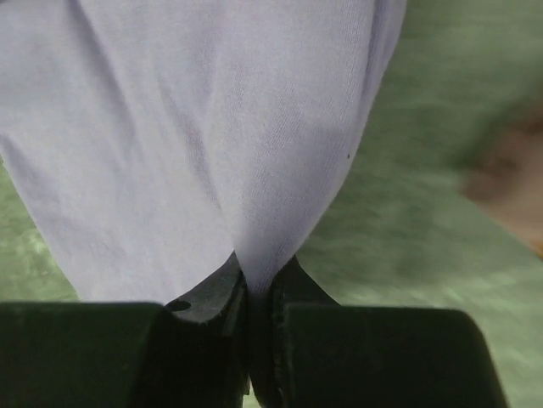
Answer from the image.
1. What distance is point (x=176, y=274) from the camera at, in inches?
~9.1 inches.
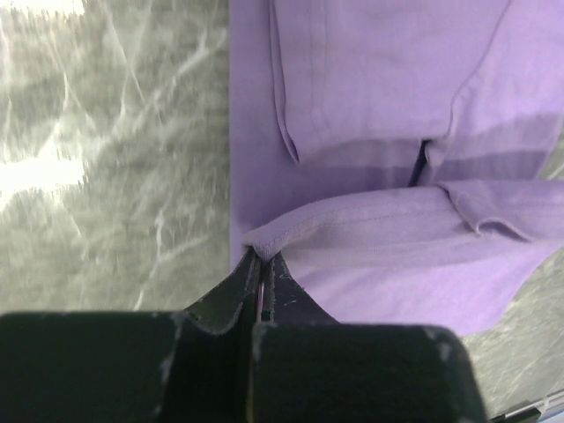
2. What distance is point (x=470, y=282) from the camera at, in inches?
~9.7 inches.
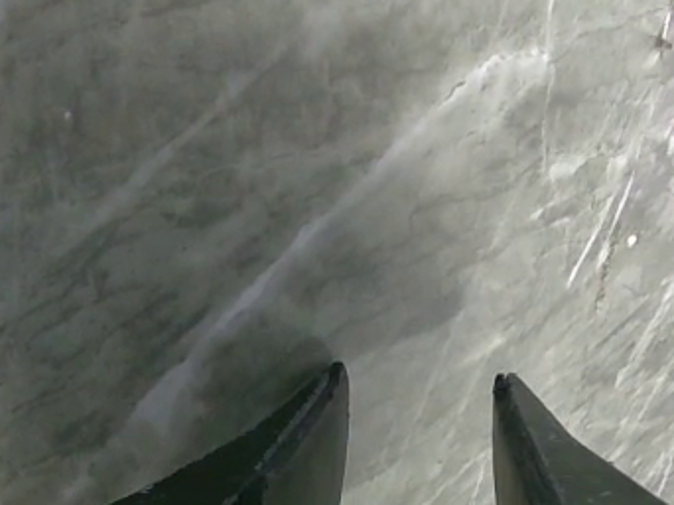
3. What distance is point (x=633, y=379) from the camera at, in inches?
~9.2 inches.
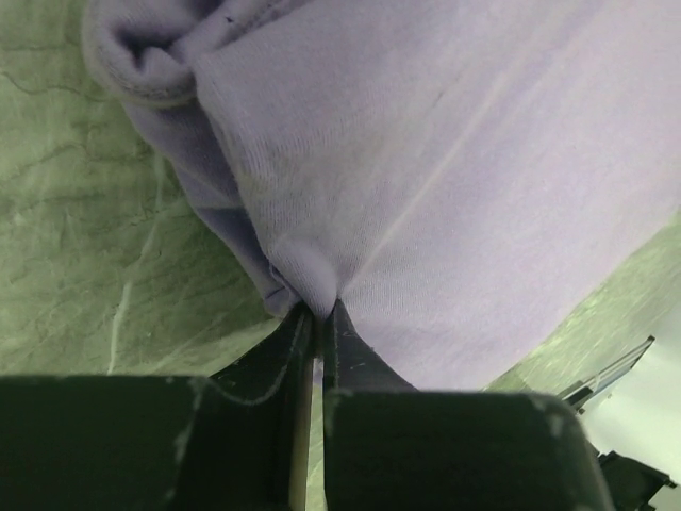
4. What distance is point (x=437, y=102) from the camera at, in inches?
~4.7 inches.
